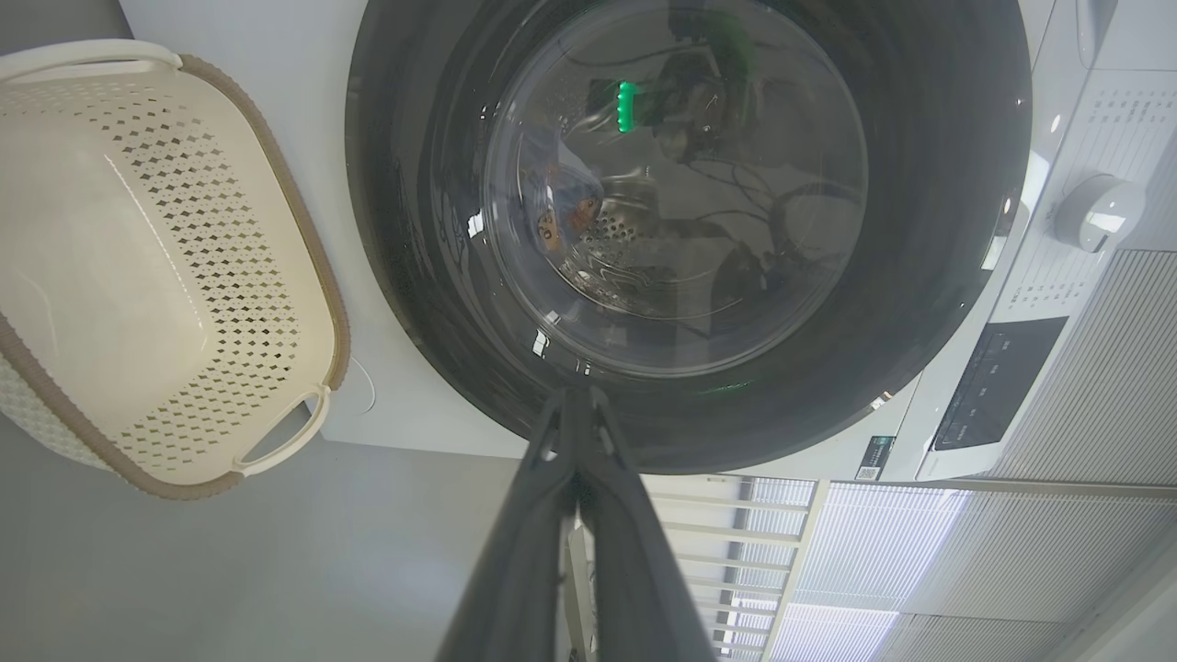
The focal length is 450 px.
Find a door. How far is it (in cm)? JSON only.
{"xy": [919, 277], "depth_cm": 30.4}
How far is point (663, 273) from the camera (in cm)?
37.5
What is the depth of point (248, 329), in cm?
43.9
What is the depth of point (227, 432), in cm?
36.8
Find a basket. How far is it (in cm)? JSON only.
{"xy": [148, 277], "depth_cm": 38.5}
